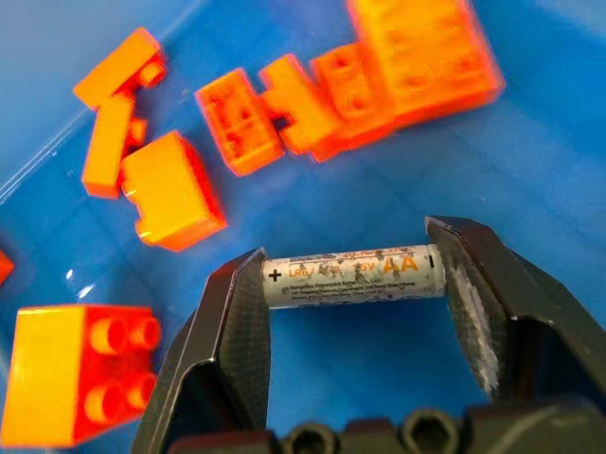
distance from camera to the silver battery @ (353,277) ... 3.7 inches.
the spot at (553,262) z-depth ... 4.0 inches.
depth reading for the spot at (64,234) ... 5.3 inches.
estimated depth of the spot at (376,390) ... 3.9 inches.
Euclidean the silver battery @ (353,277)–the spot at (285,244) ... 1.2 inches.
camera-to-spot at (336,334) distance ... 4.2 inches.
